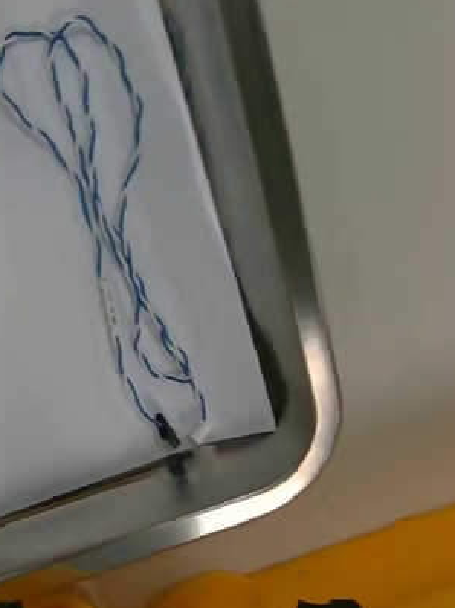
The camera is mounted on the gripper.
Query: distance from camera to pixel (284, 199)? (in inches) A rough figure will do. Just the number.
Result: 8
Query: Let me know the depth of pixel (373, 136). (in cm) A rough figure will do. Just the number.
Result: 23
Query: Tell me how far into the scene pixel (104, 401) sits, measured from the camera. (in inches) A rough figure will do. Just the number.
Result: 9
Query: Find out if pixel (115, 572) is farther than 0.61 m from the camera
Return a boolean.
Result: False
